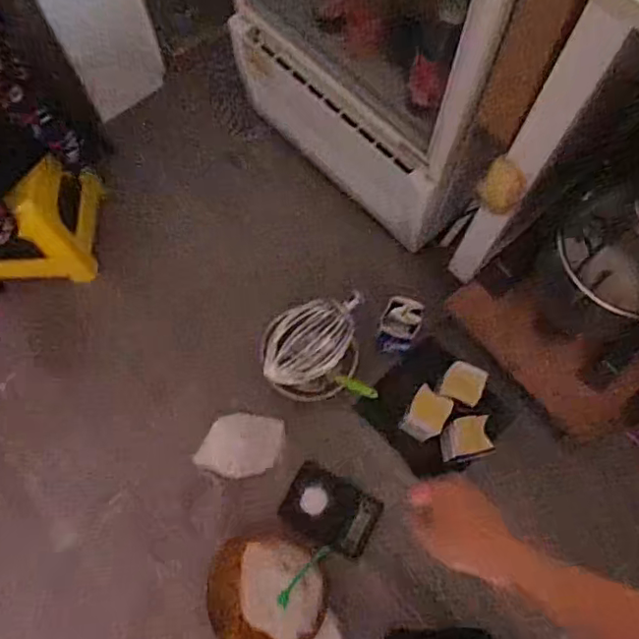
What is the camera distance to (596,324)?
1239mm

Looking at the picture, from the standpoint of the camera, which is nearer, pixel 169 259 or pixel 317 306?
pixel 317 306

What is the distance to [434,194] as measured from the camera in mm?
1137

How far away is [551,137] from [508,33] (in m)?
0.16

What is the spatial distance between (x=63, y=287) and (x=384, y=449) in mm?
884

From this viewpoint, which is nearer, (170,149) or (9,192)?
(9,192)

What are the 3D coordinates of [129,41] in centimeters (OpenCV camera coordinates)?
(-50.7, -74.0, 151.2)

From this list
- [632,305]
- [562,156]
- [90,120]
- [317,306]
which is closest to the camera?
[562,156]

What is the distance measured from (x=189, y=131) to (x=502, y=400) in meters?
1.17

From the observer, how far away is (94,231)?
1429 mm

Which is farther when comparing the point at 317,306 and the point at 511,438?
the point at 511,438

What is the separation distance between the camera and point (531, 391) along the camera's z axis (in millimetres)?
1372

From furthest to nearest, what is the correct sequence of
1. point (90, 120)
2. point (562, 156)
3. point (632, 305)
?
1. point (90, 120)
2. point (632, 305)
3. point (562, 156)

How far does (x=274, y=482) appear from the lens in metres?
1.26

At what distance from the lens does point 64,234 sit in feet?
4.42

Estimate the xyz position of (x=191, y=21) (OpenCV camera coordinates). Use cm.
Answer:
(-34.9, -81.2, 154.5)

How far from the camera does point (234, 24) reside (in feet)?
4.28

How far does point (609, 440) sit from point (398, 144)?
2.681ft

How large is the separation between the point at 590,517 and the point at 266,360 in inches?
34.08

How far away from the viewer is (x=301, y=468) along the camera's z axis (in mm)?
1258

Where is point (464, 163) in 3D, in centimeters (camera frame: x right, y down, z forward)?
(26.6, -28.6, 104.0)

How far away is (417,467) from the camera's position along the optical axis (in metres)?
1.29

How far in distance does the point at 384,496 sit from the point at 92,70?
4.287 ft
